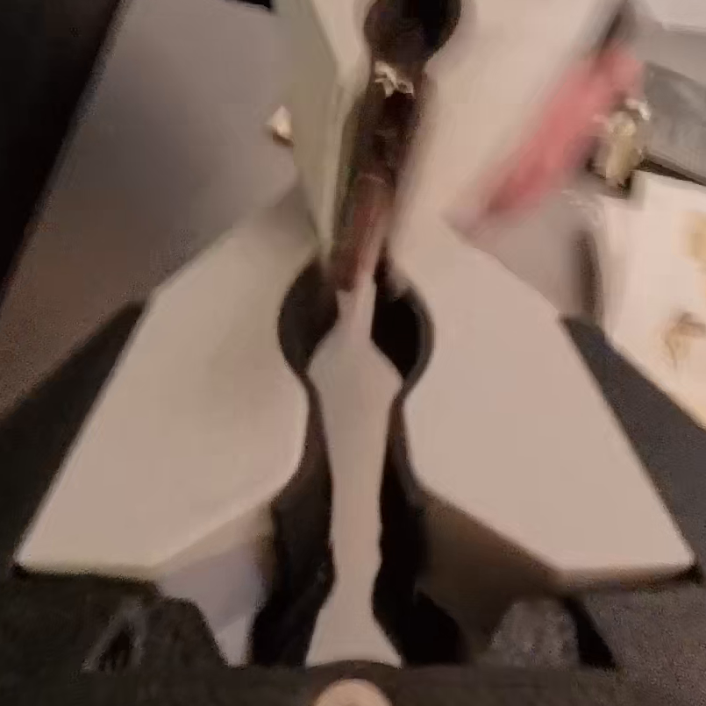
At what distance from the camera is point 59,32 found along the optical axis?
35.6 cm

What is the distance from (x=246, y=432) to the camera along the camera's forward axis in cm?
7.9

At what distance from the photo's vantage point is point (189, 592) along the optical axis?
6.9cm

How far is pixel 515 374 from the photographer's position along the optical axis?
8.5 centimetres

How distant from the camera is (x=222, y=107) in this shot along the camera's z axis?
35.1 cm

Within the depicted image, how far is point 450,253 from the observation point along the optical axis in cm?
10.4
